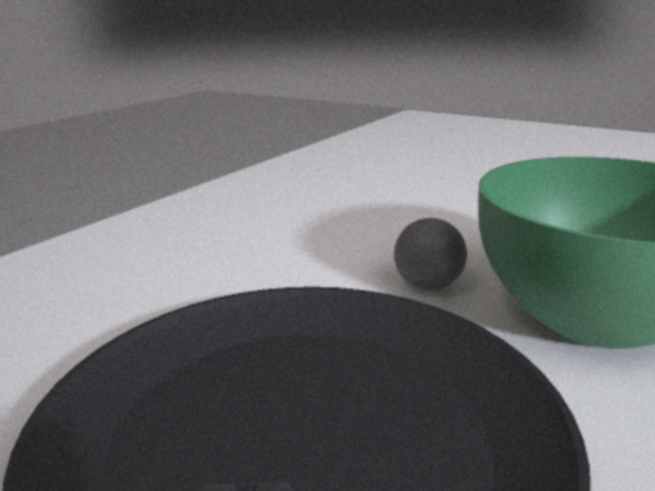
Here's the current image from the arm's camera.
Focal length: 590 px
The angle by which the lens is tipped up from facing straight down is 67 deg.
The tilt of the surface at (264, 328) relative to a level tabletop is 22 deg.
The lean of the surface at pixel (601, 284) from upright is 12 deg.
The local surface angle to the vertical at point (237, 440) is 90 deg.
